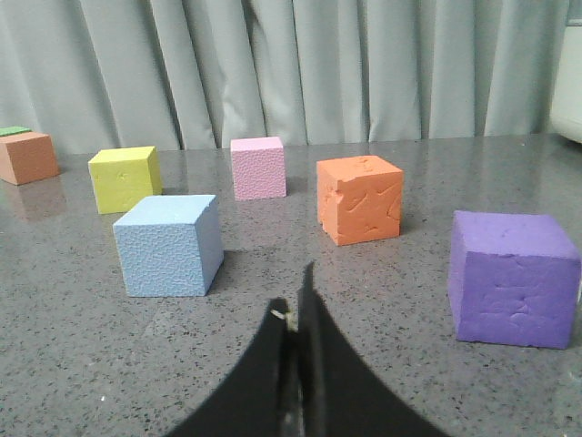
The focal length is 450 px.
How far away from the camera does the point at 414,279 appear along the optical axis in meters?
0.332

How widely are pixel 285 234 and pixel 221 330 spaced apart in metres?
0.149

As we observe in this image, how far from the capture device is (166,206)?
34.4 centimetres

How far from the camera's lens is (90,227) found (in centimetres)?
47.0

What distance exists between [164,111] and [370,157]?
1.484 feet

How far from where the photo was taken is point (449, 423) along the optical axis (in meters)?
0.211

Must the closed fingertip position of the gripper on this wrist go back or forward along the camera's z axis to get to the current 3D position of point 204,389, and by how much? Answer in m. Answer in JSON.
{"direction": "forward", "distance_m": 0.125}

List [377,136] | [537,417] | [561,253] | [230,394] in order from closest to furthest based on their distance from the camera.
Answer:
[230,394] < [537,417] < [561,253] < [377,136]

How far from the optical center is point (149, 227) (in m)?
0.314

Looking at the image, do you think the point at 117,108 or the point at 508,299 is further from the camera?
the point at 117,108

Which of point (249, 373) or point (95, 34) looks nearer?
point (249, 373)

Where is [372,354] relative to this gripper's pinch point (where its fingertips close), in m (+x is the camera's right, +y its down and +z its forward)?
(0.045, 0.052, 0.142)

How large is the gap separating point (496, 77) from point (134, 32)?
56.9 cm

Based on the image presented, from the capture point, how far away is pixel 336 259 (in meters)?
0.368

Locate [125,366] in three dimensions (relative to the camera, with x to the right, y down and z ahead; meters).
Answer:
(-0.094, 0.092, 0.263)

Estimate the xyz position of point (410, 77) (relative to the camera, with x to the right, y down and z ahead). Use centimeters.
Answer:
(19.2, -20.4, 70.8)

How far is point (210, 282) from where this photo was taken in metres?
0.345

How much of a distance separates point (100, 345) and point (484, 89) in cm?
67.1

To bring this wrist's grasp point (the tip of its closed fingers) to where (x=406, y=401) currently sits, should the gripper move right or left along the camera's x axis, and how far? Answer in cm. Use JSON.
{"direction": "right", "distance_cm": 5.6}

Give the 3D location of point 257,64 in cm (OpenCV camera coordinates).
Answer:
(-5.0, -23.5, 73.5)

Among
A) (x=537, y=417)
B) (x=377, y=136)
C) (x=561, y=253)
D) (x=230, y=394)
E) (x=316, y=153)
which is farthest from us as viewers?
(x=377, y=136)

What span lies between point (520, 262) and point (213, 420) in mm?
221

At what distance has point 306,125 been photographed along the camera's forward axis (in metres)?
0.756

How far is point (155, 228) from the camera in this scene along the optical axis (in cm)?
31.4

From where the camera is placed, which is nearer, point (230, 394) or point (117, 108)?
point (230, 394)

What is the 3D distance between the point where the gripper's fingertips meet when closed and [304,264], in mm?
249

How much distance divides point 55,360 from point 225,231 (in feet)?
0.645
